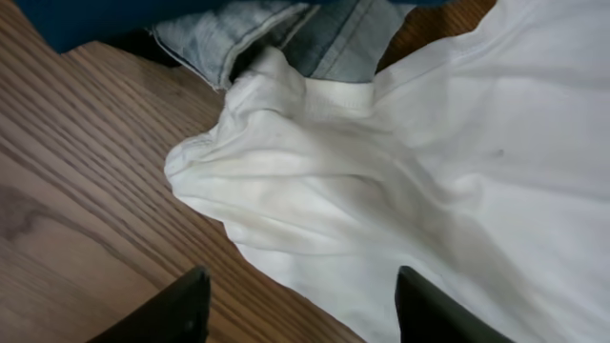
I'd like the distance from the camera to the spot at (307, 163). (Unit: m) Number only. 0.158
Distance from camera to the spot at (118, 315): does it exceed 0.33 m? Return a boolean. False
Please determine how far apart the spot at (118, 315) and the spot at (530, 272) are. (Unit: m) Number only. 0.309
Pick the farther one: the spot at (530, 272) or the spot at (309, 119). spot at (530, 272)
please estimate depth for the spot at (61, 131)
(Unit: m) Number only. 0.200
